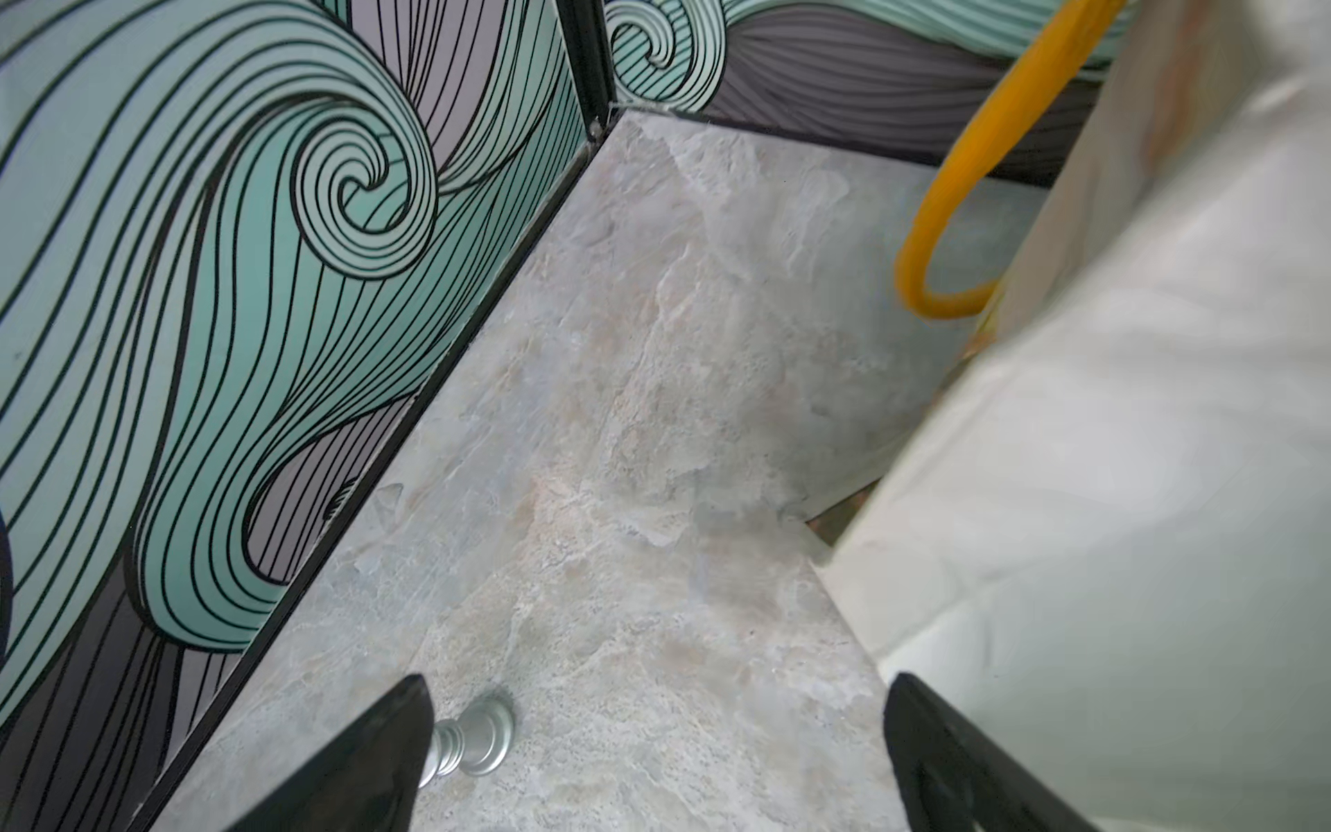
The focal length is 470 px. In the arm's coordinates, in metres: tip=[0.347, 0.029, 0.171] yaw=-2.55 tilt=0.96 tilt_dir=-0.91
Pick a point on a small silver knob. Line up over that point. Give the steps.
Small silver knob: at (477, 734)
Going straight down, the gripper lands at: (689, 689)
Error right in the image ≈ -0.109 m
Error up in the image ≈ -0.018 m
Image right, in the arm's axes = (cos(yaw), sin(yaw)) = (cos(-2.55), sin(-2.55)) = (-0.830, -0.558)
Image up, in the arm's axes = (-sin(yaw), cos(yaw)) = (0.558, -0.830)
Move = error right × image right + error up × image up = -0.109 × (-0.830, -0.558) + (-0.018) × (0.558, -0.830) = (0.080, 0.076) m
New position = tip + move = (0.347, 0.029) + (0.080, 0.076) = (0.427, 0.105) m
Distance to move = √(0.080² + 0.076²) = 0.110 m
Lined up before the move (within 0.02 m)? 0.110 ≥ 0.02, so no
